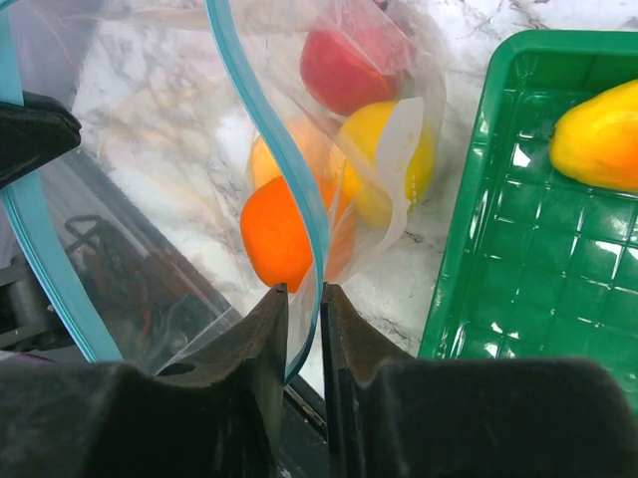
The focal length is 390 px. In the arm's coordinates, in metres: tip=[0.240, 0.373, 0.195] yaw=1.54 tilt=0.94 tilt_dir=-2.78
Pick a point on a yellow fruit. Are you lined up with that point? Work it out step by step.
Yellow fruit: at (594, 139)
Spot straight below the gripper: (421, 259)
Offset right in the image ≈ 0.106 m
Offset up in the image ≈ 0.070 m
Image right, in the arm's axes = (cos(yaw), sin(yaw)) = (cos(1.54), sin(1.54)) = (0.031, 1.000)
Image up, in the arm's axes = (-sin(yaw), cos(yaw)) = (-1.000, 0.031)
Move = offset right × image right + offset up × image up = 0.106 × (0.031, 1.000) + 0.070 × (-1.000, 0.031) = (-0.067, 0.108) m
Target = tip + move = (0.240, 0.373) + (-0.067, 0.108) = (0.173, 0.481) m
Length of the move = √((-0.067)² + 0.108²) = 0.127 m
Lined up (within 0.02 m)? 0.127 ≥ 0.02, so no
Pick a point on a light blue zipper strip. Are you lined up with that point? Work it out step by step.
Light blue zipper strip: at (23, 198)
Spot straight below the gripper: (421, 259)
Offset right in the image ≈ -0.088 m
Offset up in the image ≈ 0.037 m
Image right, in the arm's axes = (cos(yaw), sin(yaw)) = (cos(1.54), sin(1.54)) = (0.031, 1.000)
Image up, in the arm's axes = (-sin(yaw), cos(yaw)) = (-1.000, 0.031)
Move = offset right × image right + offset up × image up = -0.088 × (0.031, 1.000) + 0.037 × (-1.000, 0.031) = (-0.040, -0.087) m
Target = tip + move = (0.240, 0.373) + (-0.040, -0.087) = (0.200, 0.286) m
Length of the move = √((-0.040)² + (-0.087)²) = 0.096 m
Lined up (within 0.02 m)? 0.096 ≥ 0.02, so no
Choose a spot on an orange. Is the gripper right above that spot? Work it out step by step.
Orange: at (271, 223)
Spot straight below the gripper: (421, 259)
Offset right in the image ≈ -0.052 m
Offset up in the image ≈ 0.028 m
Image right, in the arm's axes = (cos(yaw), sin(yaw)) = (cos(1.54), sin(1.54)) = (0.031, 1.000)
Image up, in the arm's axes = (-sin(yaw), cos(yaw)) = (-1.000, 0.031)
Move = offset right × image right + offset up × image up = -0.052 × (0.031, 1.000) + 0.028 × (-1.000, 0.031) = (-0.030, -0.051) m
Target = tip + move = (0.240, 0.373) + (-0.030, -0.051) = (0.210, 0.322) m
Length of the move = √((-0.030)² + (-0.051)²) = 0.059 m
Lined up (within 0.02 m)? 0.059 ≥ 0.02, so no
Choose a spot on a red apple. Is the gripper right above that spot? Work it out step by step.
Red apple: at (357, 57)
Spot straight below the gripper: (421, 259)
Offset right in the image ≈ -0.030 m
Offset up in the image ≈ 0.144 m
Image right, in the arm's axes = (cos(yaw), sin(yaw)) = (cos(1.54), sin(1.54)) = (0.031, 1.000)
Image up, in the arm's axes = (-sin(yaw), cos(yaw)) = (-1.000, 0.031)
Move = offset right × image right + offset up × image up = -0.030 × (0.031, 1.000) + 0.144 × (-1.000, 0.031) = (-0.145, -0.026) m
Target = tip + move = (0.240, 0.373) + (-0.145, -0.026) = (0.095, 0.347) m
Length of the move = √((-0.145)² + (-0.026)²) = 0.147 m
Lined up (within 0.02 m)? 0.147 ≥ 0.02, so no
